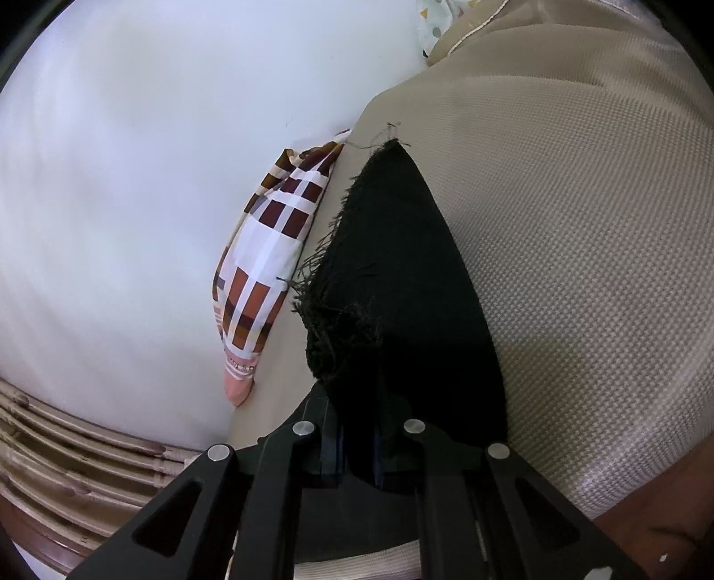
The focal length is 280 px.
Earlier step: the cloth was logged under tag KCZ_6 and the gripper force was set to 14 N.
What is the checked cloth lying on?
The checked cloth is lying on the beige fabric surface.
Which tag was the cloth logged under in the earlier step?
The cloth was logged under tag KCZ_6.
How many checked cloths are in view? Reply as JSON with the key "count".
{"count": 1}
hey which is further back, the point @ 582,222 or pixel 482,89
pixel 482,89
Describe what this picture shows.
A black gripper is holding a piece of black cloth with a frayed edge over a beige textured fabric surface, with a checked cloth lying nearby by a white wall.
